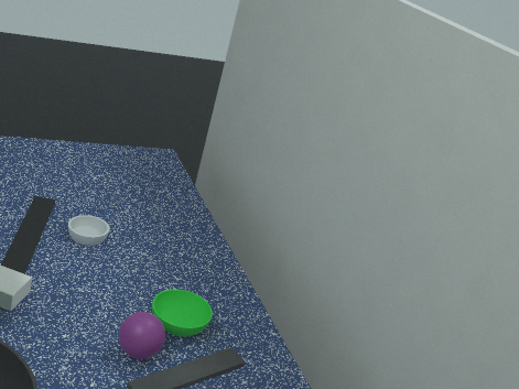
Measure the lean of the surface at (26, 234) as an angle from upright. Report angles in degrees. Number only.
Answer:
90
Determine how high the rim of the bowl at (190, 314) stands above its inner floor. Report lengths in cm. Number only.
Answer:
2.4
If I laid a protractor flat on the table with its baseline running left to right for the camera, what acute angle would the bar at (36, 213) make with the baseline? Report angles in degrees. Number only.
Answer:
85
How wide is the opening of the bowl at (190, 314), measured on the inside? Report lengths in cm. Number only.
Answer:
7.7
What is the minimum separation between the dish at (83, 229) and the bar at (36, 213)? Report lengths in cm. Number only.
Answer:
3.6
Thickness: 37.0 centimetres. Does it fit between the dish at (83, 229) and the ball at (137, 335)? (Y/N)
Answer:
N
